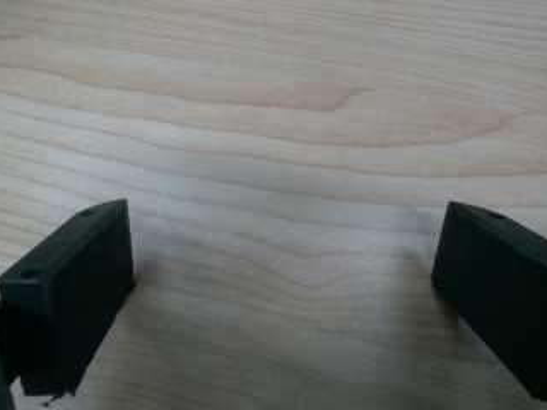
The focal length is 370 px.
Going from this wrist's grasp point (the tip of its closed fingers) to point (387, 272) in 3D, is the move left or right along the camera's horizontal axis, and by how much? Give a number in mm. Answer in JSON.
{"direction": "right", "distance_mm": 30}

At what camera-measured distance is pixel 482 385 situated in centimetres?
9.2

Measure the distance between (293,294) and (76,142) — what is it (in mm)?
85

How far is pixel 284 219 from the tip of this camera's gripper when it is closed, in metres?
0.005

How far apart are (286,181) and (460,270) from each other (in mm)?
53

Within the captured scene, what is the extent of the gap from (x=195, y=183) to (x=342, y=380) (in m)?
0.067

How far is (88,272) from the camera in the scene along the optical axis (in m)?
0.066

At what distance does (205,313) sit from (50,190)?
0.203 ft

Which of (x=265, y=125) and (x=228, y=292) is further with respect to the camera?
(x=265, y=125)

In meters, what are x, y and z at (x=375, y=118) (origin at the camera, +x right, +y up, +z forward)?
(0.034, 0.029, 0.129)

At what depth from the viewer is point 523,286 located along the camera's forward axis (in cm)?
6.8

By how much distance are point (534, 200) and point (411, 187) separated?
0.120ft

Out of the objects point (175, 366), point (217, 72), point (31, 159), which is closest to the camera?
point (175, 366)

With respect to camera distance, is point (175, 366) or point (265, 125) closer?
point (175, 366)

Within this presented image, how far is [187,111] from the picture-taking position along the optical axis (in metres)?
0.126

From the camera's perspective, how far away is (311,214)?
4.34 inches

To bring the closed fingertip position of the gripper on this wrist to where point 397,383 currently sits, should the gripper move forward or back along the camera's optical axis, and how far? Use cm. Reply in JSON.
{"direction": "back", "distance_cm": 2.2}

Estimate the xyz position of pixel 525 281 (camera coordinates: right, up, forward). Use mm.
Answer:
(43, -13, 67)

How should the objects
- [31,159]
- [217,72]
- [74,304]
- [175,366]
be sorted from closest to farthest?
1. [74,304]
2. [175,366]
3. [31,159]
4. [217,72]

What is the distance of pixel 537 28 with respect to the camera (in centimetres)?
15.5

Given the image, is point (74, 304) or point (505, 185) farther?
point (505, 185)

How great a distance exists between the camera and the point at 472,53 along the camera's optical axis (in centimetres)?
14.7

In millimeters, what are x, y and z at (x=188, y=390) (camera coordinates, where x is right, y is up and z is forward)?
(-20, -44, 86)

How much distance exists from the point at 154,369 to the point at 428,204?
3.50 inches

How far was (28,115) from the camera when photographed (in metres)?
0.122

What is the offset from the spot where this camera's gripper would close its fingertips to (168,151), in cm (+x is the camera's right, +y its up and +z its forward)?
(-3.4, 2.4, 0.5)

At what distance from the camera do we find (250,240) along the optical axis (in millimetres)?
105
